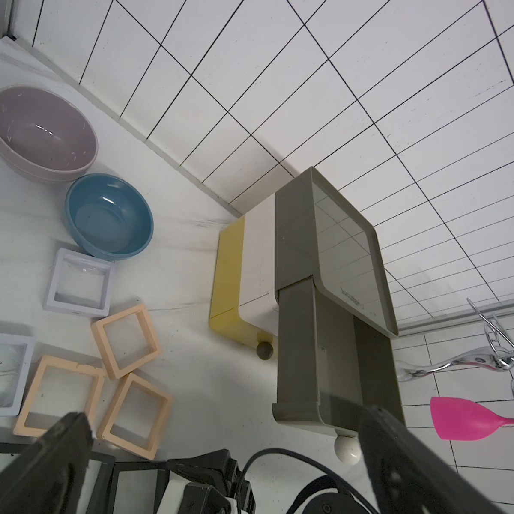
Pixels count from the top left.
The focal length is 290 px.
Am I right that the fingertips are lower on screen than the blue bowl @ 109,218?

Yes

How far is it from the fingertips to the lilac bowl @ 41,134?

Around 43.6 cm

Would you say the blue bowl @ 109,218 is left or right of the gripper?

Left

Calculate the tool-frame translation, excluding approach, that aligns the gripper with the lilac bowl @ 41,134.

Left by 23.8 cm / up by 5.1 cm

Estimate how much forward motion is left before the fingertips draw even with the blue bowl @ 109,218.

Around 34.2 cm

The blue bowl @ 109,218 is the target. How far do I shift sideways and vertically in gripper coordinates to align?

Left by 15.5 cm / down by 5.6 cm

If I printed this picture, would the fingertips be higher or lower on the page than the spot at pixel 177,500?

Higher

